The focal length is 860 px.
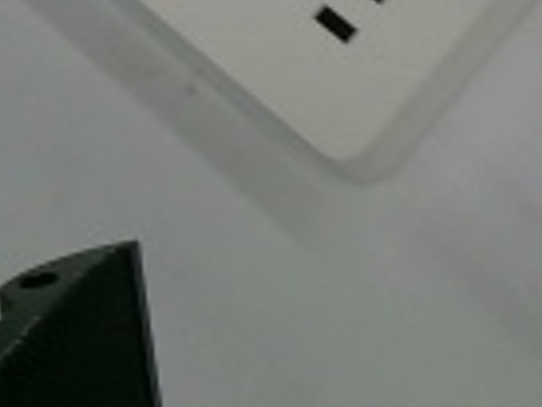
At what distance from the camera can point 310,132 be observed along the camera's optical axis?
9.06 inches

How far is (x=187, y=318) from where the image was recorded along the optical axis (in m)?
0.264

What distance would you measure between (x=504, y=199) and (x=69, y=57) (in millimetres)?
144

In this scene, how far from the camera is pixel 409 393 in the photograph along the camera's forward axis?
0.239 meters

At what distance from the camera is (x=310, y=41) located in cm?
23.4

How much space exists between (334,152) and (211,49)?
0.046 m

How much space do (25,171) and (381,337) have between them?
4.88 inches

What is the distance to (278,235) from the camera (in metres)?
0.259

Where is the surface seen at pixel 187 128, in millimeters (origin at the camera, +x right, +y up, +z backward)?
(-23, 23, -274)

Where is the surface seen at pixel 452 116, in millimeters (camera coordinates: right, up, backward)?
(53, 26, -247)

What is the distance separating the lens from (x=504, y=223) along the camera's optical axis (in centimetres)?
23.8

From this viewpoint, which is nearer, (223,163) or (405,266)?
(405,266)

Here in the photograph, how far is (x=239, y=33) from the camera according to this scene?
0.241 meters

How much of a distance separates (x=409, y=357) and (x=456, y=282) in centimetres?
2.5

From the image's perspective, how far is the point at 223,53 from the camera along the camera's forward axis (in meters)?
0.242

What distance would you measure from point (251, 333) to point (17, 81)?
112mm

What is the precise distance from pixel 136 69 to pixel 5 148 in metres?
0.048

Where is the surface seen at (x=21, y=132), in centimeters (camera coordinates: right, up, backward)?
(-7.5, 2.2, -29.2)

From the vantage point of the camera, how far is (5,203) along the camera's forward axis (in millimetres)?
289
